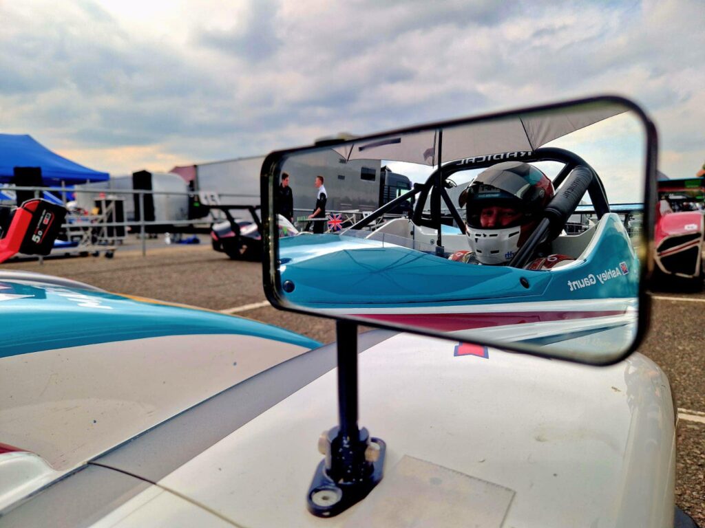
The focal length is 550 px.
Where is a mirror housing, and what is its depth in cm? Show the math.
Pixel: (487, 282)
Edge pixels: (264, 251), (653, 223)
Size in pixels = sqrt((653 - 264)**2 + (251 - 223)**2) = 390 px
Actual size ~ 17.0 cm
Depth = focal length * actual size / size in pixels = 550 * 17.0 / 390 = 24.0 cm
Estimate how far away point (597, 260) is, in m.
0.23
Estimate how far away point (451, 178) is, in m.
0.24
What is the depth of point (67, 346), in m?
0.33
